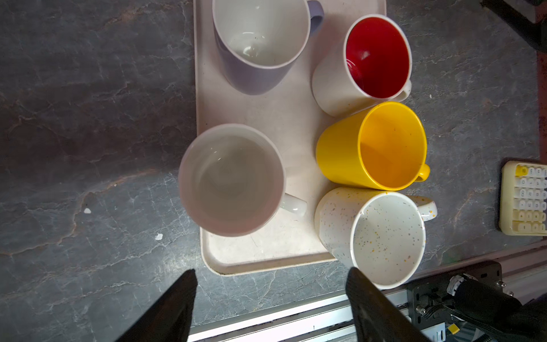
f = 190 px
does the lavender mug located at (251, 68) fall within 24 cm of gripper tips yes
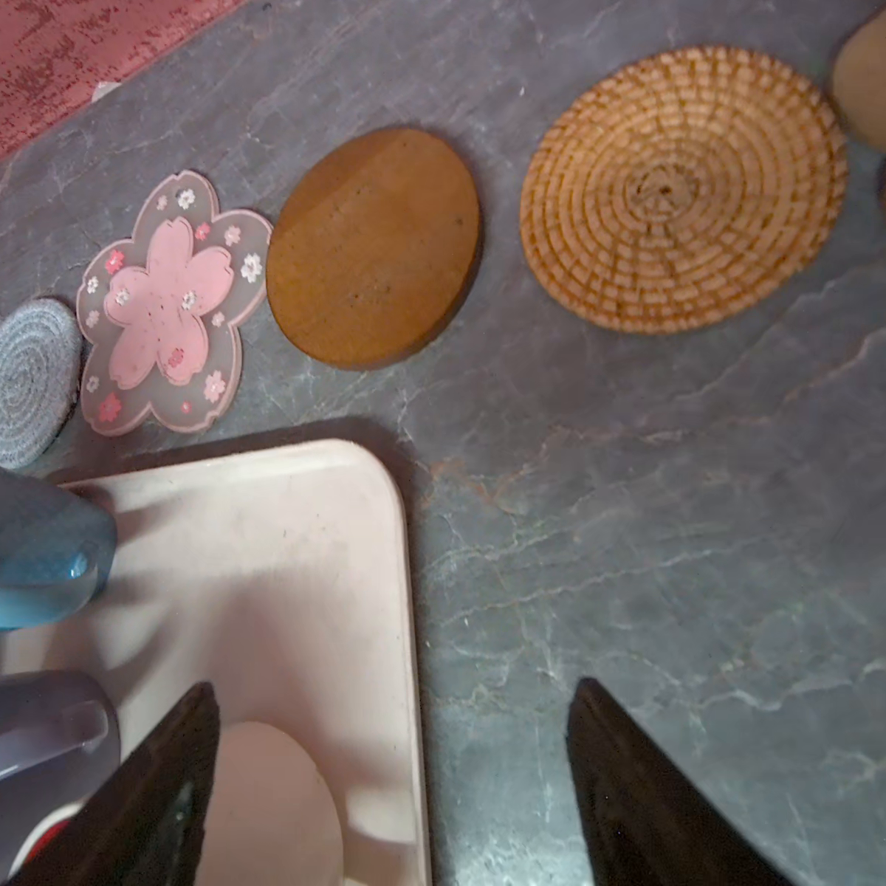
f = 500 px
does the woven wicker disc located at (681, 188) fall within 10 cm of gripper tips no
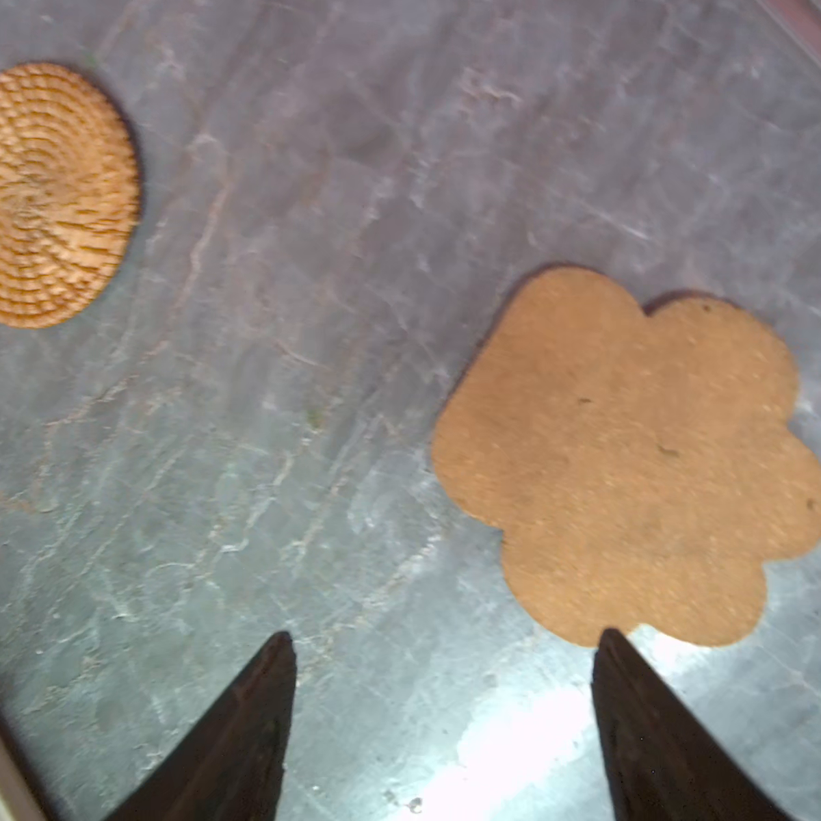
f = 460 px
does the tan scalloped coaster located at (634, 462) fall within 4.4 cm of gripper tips no
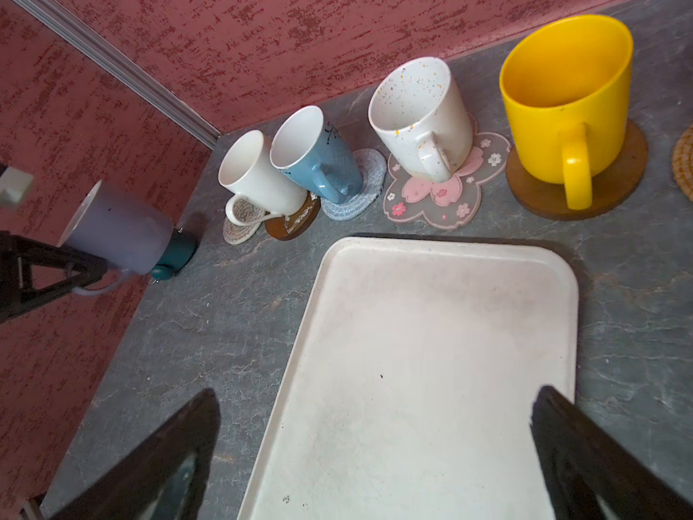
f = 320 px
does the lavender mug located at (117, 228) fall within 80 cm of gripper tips yes
